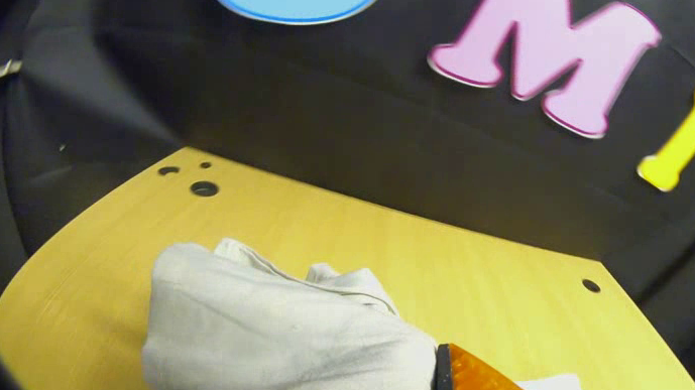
The camera's distance to point (239, 216) comes out to 54.8 centimeters.
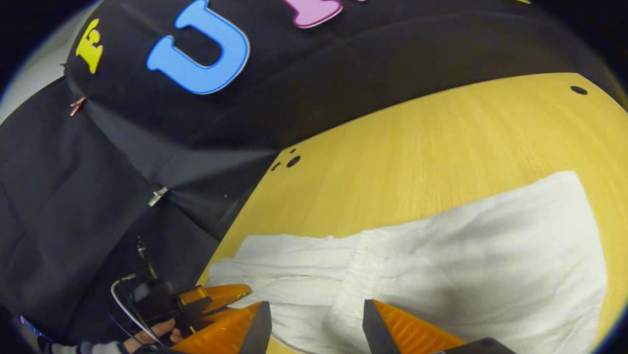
The camera's distance to point (491, 118) comes out to 31.7 centimeters.
